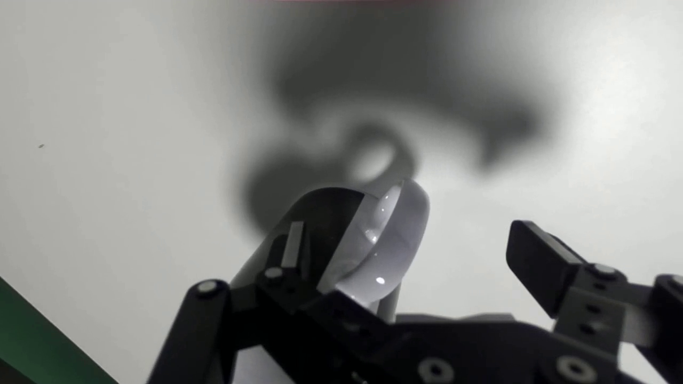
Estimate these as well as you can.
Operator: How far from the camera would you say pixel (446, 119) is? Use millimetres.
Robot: That's 191 millimetres.
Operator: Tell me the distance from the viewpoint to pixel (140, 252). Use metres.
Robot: I'd say 0.335 metres.
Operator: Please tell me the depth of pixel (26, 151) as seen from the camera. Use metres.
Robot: The camera is 0.312 metres from pixel (26, 151).
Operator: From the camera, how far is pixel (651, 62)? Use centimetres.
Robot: Approximately 15.3 centimetres.
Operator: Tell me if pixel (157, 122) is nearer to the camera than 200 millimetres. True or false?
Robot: false
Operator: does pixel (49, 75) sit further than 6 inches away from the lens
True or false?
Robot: true
